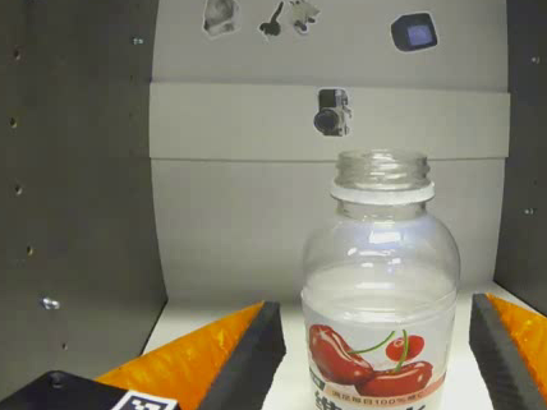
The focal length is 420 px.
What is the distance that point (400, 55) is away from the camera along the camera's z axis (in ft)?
1.072

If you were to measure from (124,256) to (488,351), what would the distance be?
0.836ft

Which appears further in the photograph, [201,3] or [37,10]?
[201,3]

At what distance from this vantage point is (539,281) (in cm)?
30.9

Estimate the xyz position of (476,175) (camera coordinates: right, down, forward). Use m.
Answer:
(0.190, -0.026, 0.352)

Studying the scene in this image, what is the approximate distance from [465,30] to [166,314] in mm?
423

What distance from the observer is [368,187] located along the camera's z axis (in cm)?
13.6

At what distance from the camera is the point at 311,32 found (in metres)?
0.324

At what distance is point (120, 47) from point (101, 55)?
0.035 meters

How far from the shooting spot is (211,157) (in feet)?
1.145

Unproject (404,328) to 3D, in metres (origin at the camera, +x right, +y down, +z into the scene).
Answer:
(0.042, 0.051, 0.132)

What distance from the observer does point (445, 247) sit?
140mm

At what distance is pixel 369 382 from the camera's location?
14.4 centimetres

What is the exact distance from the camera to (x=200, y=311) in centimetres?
38.7

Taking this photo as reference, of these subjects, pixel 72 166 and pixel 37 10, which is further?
pixel 72 166

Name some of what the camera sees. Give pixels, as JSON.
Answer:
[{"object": "clear cherry-labelled plastic bottle", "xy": [378, 321]}]

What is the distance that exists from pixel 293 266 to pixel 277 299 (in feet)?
0.147

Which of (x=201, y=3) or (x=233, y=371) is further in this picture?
(x=201, y=3)
